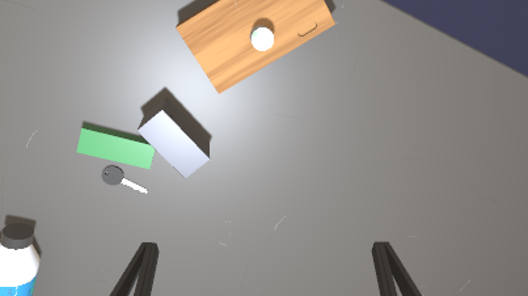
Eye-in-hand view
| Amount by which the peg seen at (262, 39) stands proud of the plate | 1.9 centimeters |
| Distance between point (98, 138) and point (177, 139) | 9.0 centimeters |
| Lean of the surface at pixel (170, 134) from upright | 90° |
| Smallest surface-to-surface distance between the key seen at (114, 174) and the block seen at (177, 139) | 5.8 centimeters |
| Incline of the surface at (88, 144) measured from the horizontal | 0° |
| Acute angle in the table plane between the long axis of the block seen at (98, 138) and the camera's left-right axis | 18° |
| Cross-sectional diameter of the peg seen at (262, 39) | 2.1 centimeters |
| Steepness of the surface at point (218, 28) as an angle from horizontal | 0° |
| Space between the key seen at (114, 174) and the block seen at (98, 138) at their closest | 1.3 centimeters |
